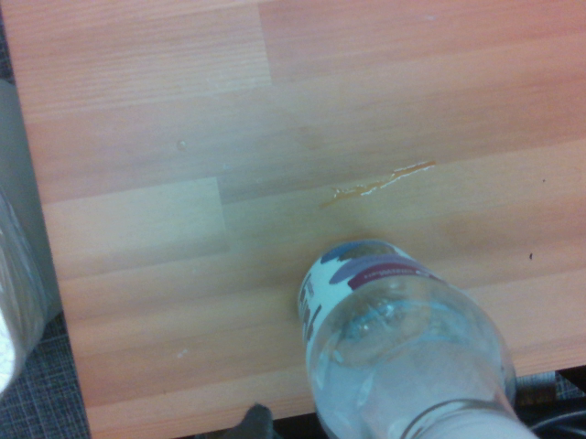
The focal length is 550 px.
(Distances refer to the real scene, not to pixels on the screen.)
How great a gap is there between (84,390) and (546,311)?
256 mm

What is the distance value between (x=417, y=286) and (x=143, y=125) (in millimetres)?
173

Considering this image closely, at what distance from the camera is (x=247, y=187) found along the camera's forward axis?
11.63 inches

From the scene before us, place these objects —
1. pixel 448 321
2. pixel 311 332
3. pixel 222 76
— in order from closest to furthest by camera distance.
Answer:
pixel 448 321 < pixel 311 332 < pixel 222 76

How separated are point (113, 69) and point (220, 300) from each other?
132mm

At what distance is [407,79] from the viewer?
29.6 centimetres

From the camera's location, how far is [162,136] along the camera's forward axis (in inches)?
11.43

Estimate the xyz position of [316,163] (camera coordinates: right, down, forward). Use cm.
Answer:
(1.3, -3.1, 29.7)

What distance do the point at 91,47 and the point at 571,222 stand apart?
0.894 ft

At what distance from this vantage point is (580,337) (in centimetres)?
31.5

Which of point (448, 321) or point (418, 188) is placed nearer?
point (448, 321)

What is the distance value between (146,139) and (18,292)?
0.635 ft

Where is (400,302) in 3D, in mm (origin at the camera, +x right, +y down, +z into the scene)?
(35, 27, 181)

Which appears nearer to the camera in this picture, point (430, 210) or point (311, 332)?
point (311, 332)

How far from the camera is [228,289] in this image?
0.30 metres

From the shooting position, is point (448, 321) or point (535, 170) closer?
point (448, 321)

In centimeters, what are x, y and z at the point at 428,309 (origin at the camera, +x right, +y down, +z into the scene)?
(4.4, 2.8, 17.8)

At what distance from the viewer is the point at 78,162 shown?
288 millimetres

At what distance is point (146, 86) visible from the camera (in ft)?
0.94

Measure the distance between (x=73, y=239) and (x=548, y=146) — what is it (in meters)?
0.26

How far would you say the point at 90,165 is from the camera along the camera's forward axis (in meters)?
0.29

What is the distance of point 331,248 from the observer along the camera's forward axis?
30.0cm

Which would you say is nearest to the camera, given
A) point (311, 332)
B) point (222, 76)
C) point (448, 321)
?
point (448, 321)
